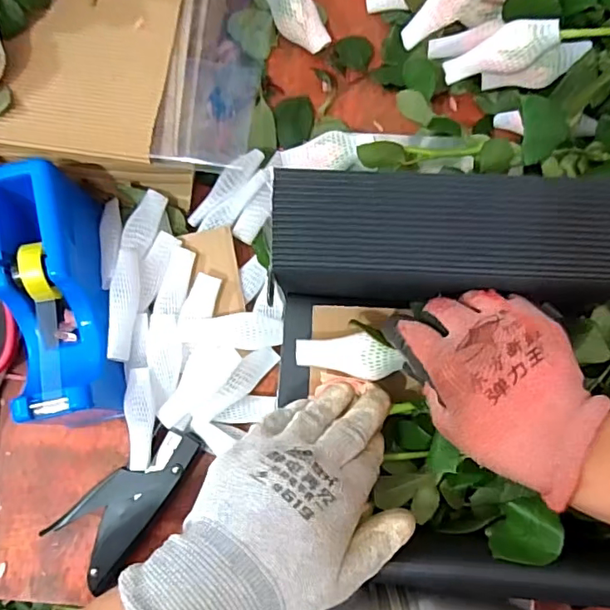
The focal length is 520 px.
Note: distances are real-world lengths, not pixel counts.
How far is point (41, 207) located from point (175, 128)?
11.6 centimetres

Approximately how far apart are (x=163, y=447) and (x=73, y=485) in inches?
3.84

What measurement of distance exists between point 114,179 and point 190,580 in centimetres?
36.6

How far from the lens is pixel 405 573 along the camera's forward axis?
0.266 metres

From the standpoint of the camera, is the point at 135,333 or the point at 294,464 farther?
the point at 135,333

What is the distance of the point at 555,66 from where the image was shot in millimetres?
451

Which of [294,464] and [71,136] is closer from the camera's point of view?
[294,464]

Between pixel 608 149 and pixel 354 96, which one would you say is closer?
pixel 608 149

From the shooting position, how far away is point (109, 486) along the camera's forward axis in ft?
1.400

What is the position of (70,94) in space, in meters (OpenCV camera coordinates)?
(-0.176, -0.153, 0.417)

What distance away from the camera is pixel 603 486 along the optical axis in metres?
0.249

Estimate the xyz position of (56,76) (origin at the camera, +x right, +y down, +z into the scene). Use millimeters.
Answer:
(-187, -167, 422)

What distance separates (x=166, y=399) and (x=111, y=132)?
0.210 meters

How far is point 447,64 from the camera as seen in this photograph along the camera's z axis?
0.461 metres

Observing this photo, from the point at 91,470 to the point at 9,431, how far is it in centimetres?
8.4

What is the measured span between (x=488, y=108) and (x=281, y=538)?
44.2cm

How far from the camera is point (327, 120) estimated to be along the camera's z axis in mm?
518

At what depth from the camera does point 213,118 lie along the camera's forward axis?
0.512 m

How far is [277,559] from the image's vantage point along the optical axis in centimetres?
22.8

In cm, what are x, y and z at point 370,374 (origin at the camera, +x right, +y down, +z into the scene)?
(4.2, 4.7, 33.6)

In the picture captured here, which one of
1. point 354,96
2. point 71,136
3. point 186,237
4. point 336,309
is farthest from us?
point 354,96

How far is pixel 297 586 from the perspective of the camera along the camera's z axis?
226mm

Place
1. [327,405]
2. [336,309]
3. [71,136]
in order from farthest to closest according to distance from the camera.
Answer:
[71,136]
[336,309]
[327,405]
